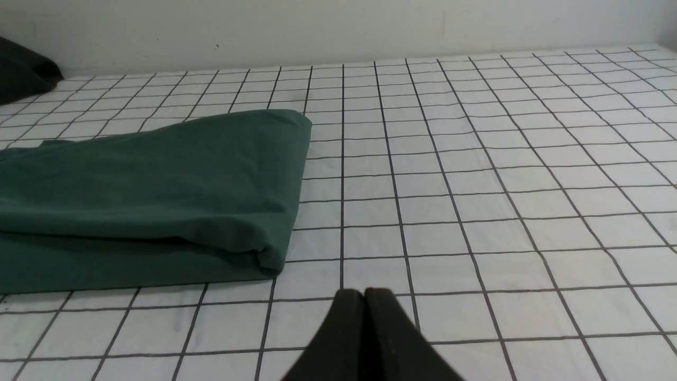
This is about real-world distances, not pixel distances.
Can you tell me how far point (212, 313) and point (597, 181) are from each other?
0.35m

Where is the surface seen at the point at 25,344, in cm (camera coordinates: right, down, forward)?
(-20.9, 9.4, 31.0)

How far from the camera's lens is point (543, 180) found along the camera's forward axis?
1.440 ft

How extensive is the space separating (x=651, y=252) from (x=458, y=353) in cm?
17.8

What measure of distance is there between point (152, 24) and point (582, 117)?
60.6cm

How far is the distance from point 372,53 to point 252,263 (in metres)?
0.49

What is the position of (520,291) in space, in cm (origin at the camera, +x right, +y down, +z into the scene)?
(11.6, 6.3, 32.5)

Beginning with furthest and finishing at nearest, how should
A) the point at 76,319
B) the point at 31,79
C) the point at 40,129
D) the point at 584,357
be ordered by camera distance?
the point at 31,79 > the point at 40,129 > the point at 76,319 > the point at 584,357

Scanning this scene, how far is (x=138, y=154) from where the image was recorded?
44.5 centimetres

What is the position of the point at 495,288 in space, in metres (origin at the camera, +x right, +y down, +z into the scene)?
(0.101, 0.061, 0.330)

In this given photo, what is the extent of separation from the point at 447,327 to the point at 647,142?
0.33 metres

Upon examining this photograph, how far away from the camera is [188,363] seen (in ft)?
0.95

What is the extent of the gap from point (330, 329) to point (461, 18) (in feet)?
2.32

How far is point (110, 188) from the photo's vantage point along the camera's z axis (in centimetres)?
40.6

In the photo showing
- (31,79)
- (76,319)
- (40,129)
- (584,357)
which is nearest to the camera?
(584,357)

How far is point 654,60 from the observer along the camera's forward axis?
67.7cm

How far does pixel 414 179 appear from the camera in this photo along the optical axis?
17.81 inches

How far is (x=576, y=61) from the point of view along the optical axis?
27.29 inches

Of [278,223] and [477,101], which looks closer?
[278,223]

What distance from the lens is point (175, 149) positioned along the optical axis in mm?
450

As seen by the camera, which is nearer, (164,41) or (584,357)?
(584,357)

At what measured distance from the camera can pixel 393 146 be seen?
50.8cm

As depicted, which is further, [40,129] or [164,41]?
[164,41]
